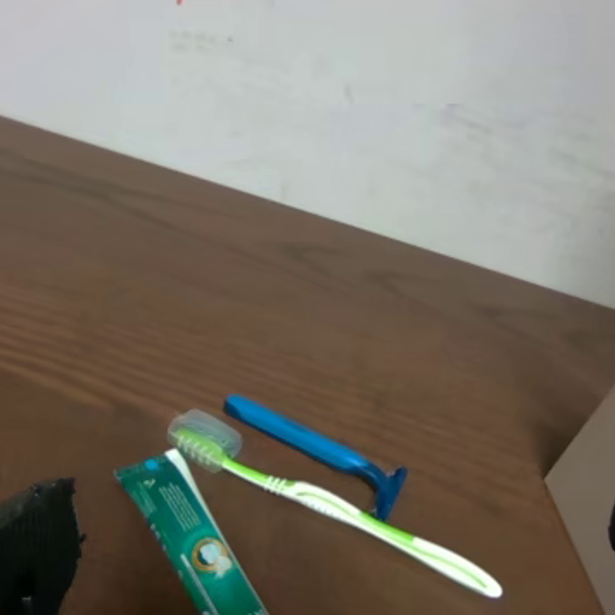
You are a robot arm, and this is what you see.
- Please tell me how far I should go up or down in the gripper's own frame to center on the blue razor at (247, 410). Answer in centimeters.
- Down 12.8cm
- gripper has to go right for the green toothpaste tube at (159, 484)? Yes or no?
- No
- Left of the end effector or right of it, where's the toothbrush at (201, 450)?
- Left
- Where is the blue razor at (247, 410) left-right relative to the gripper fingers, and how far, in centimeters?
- Left 5.0cm
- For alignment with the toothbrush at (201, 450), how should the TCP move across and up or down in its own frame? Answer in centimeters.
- Left 6.9cm and down 12.5cm
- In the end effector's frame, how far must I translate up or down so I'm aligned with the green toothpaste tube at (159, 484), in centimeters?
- Down 12.5cm
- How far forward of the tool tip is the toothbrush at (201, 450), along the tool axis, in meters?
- 0.160m
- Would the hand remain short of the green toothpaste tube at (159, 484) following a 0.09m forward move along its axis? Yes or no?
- Yes
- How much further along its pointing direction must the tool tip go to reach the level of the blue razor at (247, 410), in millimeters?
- 198mm
